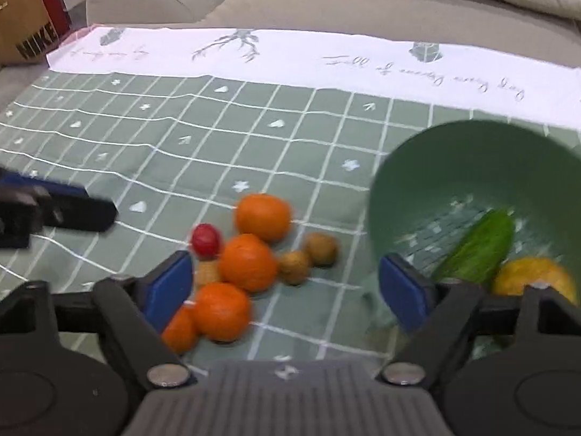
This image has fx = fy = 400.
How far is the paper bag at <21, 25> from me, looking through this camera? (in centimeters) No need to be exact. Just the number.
152
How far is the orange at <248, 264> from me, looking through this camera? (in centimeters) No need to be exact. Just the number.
28
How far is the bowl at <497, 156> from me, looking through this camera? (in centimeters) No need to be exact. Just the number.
30
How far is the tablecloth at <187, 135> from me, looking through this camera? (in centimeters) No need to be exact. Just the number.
45
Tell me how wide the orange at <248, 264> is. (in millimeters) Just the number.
44
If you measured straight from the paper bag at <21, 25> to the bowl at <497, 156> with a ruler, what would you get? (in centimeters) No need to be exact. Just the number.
200
